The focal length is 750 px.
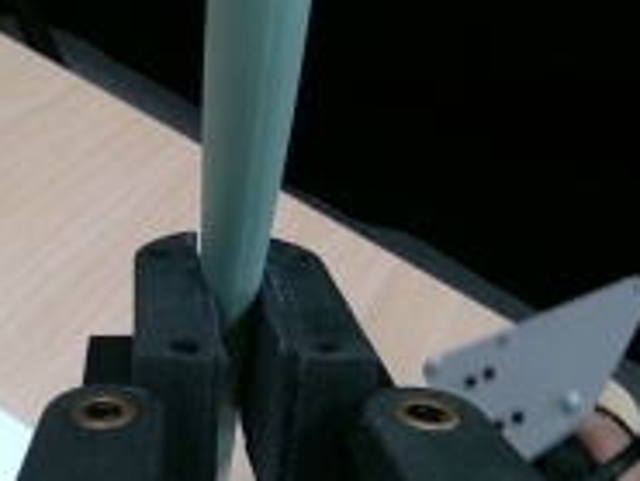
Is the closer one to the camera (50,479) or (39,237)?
(50,479)

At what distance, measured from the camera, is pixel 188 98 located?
1.685m

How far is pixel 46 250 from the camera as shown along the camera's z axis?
457mm

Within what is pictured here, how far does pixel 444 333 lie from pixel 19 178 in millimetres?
310

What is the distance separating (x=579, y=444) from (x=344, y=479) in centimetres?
22.3

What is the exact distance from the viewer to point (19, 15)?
1437 millimetres

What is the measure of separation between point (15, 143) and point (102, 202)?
0.272 feet

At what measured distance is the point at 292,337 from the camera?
0.086 meters

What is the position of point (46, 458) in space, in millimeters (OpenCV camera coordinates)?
(-24, 19, 63)

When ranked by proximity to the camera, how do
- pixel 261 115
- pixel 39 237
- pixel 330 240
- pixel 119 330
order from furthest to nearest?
pixel 330 240, pixel 39 237, pixel 119 330, pixel 261 115

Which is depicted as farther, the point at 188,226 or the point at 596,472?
the point at 188,226

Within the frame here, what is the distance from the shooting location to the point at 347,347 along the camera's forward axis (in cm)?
8.5

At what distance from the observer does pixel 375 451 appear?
0.074 meters

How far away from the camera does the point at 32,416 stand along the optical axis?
14.55 inches

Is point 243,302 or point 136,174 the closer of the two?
point 243,302

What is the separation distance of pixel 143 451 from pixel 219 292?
3.3 cm

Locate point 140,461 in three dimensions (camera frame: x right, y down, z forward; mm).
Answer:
(-16, 20, 65)

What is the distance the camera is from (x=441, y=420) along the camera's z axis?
78 mm

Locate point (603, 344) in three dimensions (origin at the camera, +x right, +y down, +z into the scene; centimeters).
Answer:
(9.5, 3.6, 27.8)

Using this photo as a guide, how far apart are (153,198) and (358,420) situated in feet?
1.528

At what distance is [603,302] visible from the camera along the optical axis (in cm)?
28.8

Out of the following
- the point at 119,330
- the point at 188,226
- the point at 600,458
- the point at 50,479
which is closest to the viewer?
the point at 50,479

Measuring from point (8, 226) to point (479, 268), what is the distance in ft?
3.432
